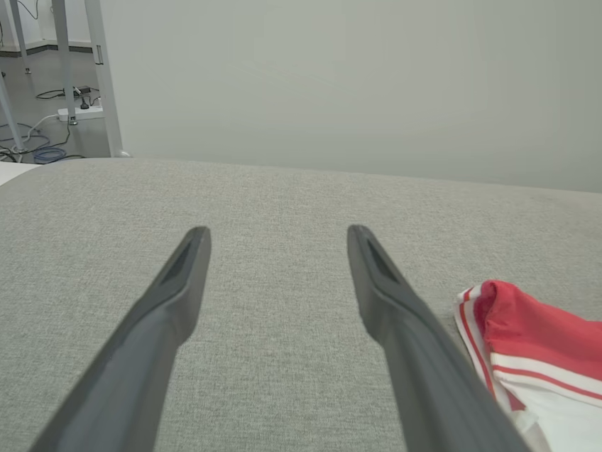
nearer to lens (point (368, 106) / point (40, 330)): point (40, 330)
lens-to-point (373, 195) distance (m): 0.43
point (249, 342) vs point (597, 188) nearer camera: point (249, 342)
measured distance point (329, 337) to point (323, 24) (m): 0.54
